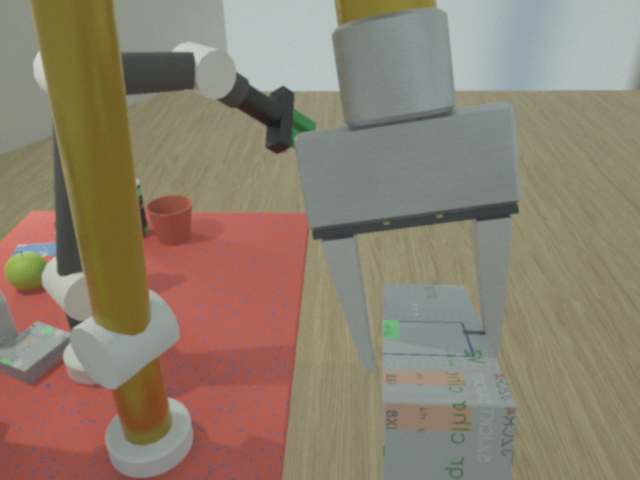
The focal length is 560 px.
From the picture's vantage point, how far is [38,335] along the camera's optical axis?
875 millimetres

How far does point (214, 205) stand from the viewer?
3318 mm

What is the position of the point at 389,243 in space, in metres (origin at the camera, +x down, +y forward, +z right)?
(0.018, 2.922, 0.360)

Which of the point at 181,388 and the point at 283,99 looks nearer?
the point at 181,388

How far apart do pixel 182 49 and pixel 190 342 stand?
449 mm

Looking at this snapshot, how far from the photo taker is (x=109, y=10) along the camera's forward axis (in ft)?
1.422

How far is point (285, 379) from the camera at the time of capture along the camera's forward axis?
825 millimetres

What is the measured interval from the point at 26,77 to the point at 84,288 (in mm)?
3989

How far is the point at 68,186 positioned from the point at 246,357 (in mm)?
443

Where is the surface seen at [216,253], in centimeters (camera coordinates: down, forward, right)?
(2.7, 112.6, -20.7)

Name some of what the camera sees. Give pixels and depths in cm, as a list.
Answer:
- box (441, 389): 31.0 cm
- card (38, 248): 115.0 cm

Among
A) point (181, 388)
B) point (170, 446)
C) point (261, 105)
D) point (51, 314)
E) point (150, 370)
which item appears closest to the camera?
point (150, 370)

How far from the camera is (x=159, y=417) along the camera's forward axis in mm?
677

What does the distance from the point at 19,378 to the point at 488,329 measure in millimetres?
727

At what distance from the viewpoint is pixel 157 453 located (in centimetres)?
67.5

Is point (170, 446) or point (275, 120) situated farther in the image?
point (275, 120)

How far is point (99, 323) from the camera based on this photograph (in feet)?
1.936

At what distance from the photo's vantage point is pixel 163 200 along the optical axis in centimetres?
117.4
